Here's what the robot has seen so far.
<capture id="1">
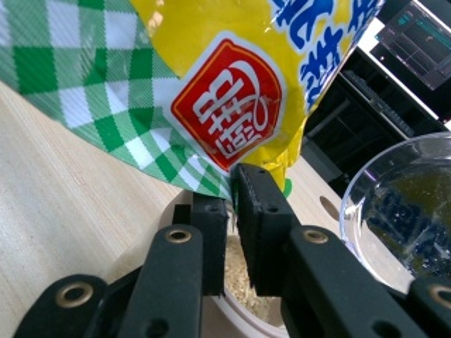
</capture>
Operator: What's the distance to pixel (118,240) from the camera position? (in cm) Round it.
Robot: 20 centimeters.
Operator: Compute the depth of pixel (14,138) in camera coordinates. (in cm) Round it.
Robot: 19 centimeters.
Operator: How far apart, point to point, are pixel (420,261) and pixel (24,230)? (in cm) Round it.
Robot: 20 centimeters.
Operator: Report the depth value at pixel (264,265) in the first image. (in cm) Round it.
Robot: 8 centimeters.
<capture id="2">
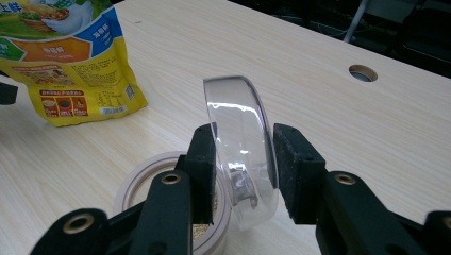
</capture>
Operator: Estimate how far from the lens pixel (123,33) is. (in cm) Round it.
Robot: 46 centimeters.
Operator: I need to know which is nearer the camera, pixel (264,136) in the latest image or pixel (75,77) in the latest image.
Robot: Pixel (264,136) in the latest image.
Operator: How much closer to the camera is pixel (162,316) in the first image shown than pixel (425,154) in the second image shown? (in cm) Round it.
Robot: 26 centimeters.
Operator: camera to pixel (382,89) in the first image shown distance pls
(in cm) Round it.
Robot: 175 centimeters.
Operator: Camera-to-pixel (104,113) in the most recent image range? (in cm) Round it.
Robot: 31 centimeters.
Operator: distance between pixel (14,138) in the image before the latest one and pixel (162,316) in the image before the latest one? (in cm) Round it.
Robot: 20 centimeters.
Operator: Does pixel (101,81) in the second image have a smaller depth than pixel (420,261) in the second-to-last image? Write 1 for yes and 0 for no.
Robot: 0
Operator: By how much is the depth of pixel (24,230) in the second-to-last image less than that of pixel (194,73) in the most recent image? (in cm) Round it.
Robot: 23 centimeters.
